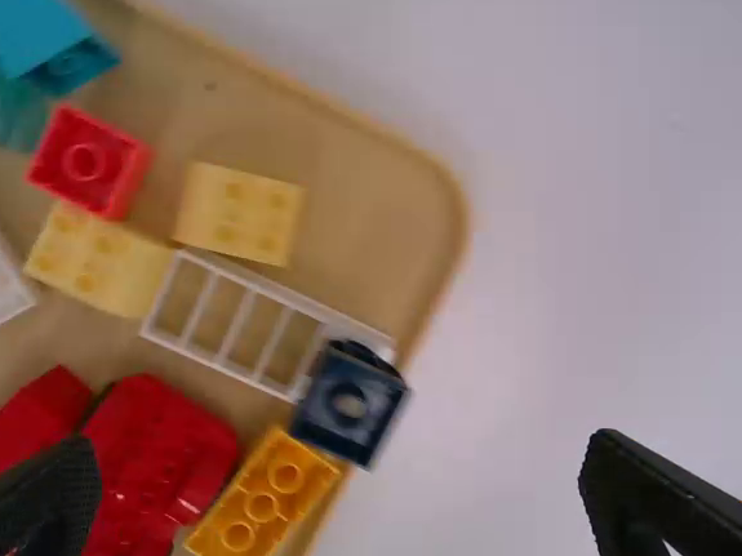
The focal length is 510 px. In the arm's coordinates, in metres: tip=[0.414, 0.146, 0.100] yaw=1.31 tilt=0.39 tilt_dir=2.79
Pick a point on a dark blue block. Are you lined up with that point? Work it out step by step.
Dark blue block: pixel (350, 403)
Going straight down, the gripper lands at: (332, 362)
Error right in the picture ≈ 0.006 m
Error up in the picture ≈ -0.015 m
Picture right, in the arm's axes = (cos(yaw), sin(yaw)) = (cos(1.31), sin(1.31)) = (0.258, 0.966)
Picture up, in the arm's axes = (-sin(yaw), cos(yaw)) = (-0.966, 0.258)
Move = error right * picture right + error up * picture up = 0.006 * (0.258, 0.966) + (-0.015) * (-0.966, 0.258) = (0.016, 0.002) m
New position = tip + move = (0.414, 0.146) + (0.016, 0.002) = (0.430, 0.148) m
Length of the move = sqrt(0.016^2 + 0.002^2) = 0.016 m
Lined up (within 0.02 m)? 0.016 < 0.02, so yes
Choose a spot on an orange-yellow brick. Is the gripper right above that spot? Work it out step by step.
Orange-yellow brick: pixel (261, 503)
Going straight down, the gripper lands at: (332, 362)
Error right in the picture ≈ -0.029 m
Error up in the picture ≈ -0.067 m
Picture right, in the arm's axes = (cos(yaw), sin(yaw)) = (cos(1.31), sin(1.31)) = (0.258, 0.966)
Picture up, in the arm's axes = (-sin(yaw), cos(yaw)) = (-0.966, 0.258)
Move = error right * picture right + error up * picture up = -0.029 * (0.258, 0.966) + (-0.067) * (-0.966, 0.258) = (0.057, -0.045) m
New position = tip + move = (0.414, 0.146) + (0.057, -0.045) = (0.471, 0.101) m
Length of the move = sqrt(0.057^2 + (-0.045)^2) = 0.073 m
Lined up (within 0.02 m)? 0.073 >= 0.02, so no
